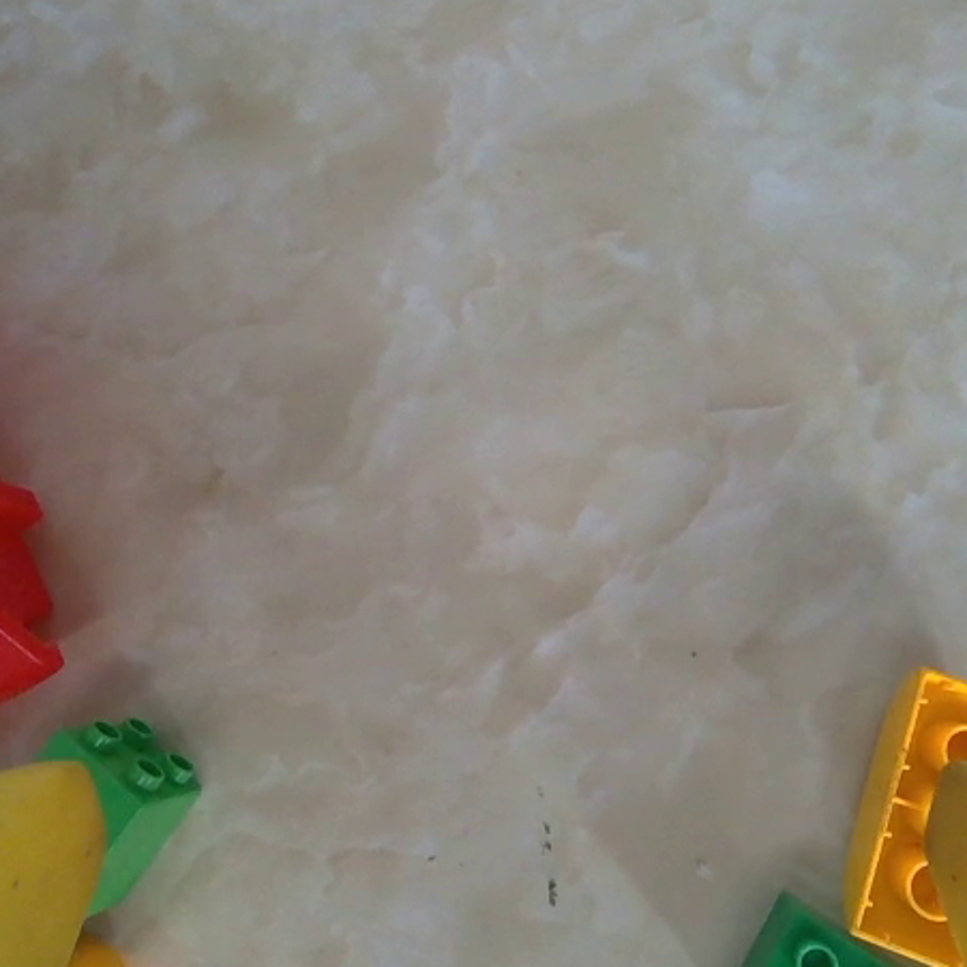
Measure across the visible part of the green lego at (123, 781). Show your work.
Physical span: about 4.1 cm
Edges: (106, 723), (149, 865)
Span in pixels = sqrt((149 - 106)^2 + (865 - 723)^2) = 148 px
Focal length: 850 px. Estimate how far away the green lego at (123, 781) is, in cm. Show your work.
Depth = focal length * physical span / span in pixels = 850 * 4.1 / 148 = 23.5 cm
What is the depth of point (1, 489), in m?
0.251
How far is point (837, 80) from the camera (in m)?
0.264
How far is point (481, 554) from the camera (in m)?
0.245
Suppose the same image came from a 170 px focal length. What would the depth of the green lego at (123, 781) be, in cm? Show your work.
Depth = focal length * physical span / span in pixels = 170 * 4.1 / 148 = 4.7 cm
